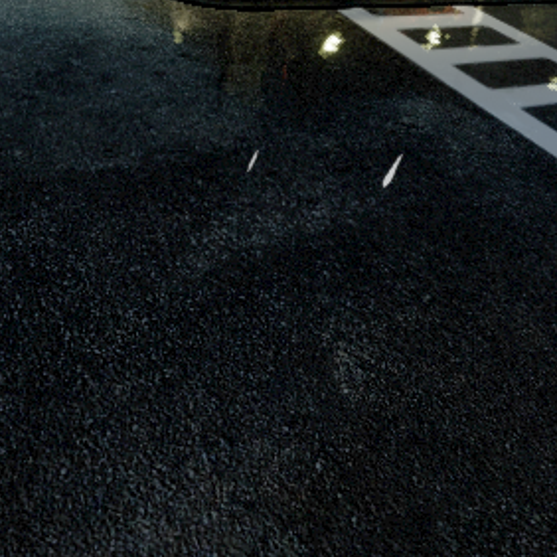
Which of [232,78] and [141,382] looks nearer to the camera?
[141,382]

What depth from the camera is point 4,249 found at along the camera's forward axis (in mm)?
4635

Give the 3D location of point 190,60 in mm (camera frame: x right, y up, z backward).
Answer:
(-1066, 2686, -7737)

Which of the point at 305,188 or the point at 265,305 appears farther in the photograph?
the point at 305,188

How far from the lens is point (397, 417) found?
3.82 meters

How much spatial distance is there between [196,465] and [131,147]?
3499 mm

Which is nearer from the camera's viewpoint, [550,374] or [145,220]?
[550,374]

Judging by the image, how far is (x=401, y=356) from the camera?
166 inches

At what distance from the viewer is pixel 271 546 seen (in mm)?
3136

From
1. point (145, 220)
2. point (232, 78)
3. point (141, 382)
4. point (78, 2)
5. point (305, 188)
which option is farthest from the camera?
point (78, 2)

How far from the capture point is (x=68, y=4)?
28.7ft

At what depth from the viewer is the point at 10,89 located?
658cm

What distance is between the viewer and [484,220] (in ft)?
18.6

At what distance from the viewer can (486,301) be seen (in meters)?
4.77

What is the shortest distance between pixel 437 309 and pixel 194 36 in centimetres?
558

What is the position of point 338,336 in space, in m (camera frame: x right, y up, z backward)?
(0.42, -0.39, -4.31)

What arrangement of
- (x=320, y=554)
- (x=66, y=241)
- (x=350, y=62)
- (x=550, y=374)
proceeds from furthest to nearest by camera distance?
(x=350, y=62)
(x=66, y=241)
(x=550, y=374)
(x=320, y=554)

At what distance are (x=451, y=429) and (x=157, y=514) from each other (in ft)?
5.81

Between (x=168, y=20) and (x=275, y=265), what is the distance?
543 centimetres

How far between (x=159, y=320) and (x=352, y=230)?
1901mm

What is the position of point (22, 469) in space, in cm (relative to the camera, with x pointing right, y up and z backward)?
(-131, -97, -333)

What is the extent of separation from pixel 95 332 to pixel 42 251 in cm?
95

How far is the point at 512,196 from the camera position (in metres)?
6.04
